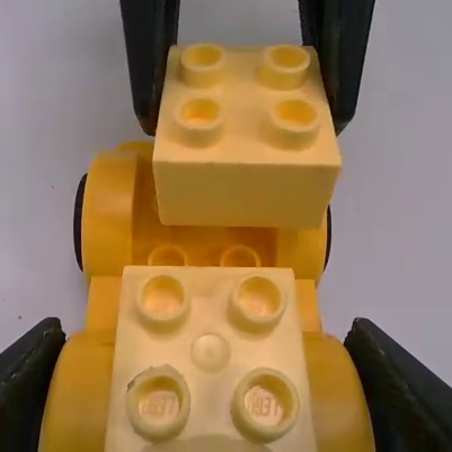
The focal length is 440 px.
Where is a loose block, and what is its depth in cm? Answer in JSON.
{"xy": [246, 143], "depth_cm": 7.9}
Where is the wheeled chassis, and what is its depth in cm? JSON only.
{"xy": [200, 242], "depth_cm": 10.6}
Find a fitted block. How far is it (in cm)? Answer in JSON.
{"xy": [212, 356], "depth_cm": 7.2}
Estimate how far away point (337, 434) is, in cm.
7.0
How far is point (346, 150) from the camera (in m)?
0.15
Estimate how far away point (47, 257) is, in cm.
12.2
